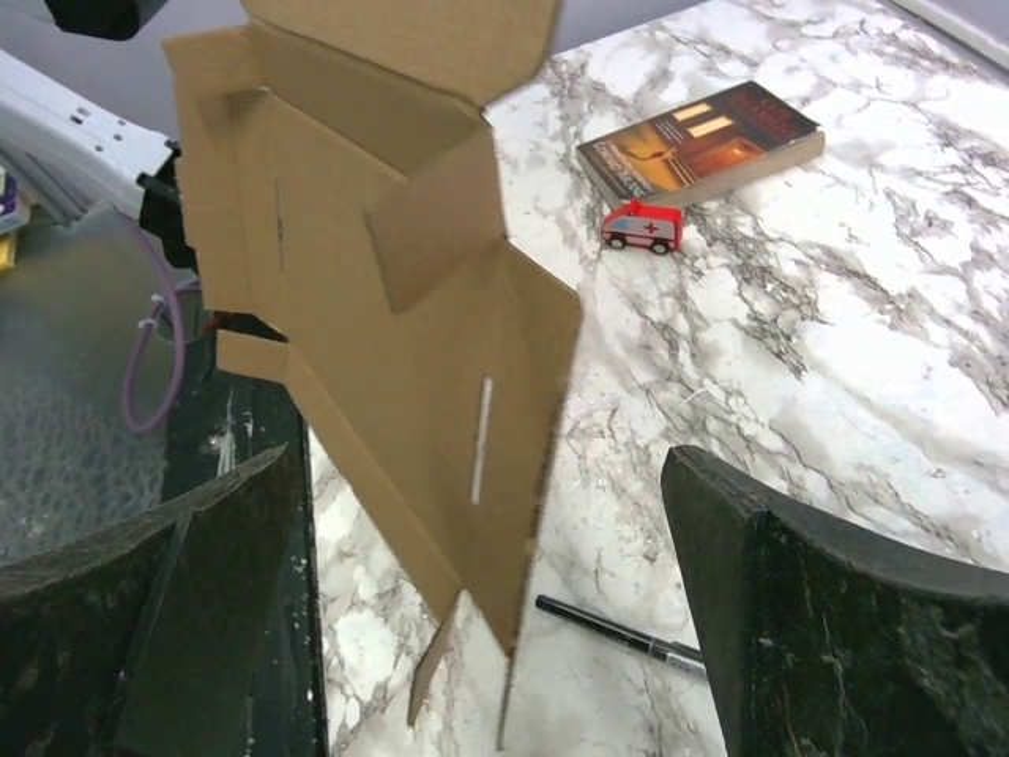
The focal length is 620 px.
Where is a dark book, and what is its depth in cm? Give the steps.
Pixel: (737, 134)
Opposite edges: (600, 189), (799, 113)
Apparent span = √((799 - 600)² + (189 - 113)²) = 213 px
Actual span ≈ 20.0 cm
Depth = focal length × actual span / apparent span = 620 × 20.0 / 213 = 58.2 cm
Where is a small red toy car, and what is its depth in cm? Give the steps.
Pixel: (639, 224)
Opposite edges: (603, 221), (681, 232)
Apparent span = √((681 - 603)² + (232 - 221)²) = 79 px
Actual span ≈ 6.8 cm
Depth = focal length × actual span / apparent span = 620 × 6.8 / 79 = 53.4 cm
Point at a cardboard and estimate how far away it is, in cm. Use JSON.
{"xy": [338, 166], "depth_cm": 22.2}
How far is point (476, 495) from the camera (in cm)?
18.6
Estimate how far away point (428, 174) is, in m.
0.122
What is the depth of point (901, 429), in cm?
41.1
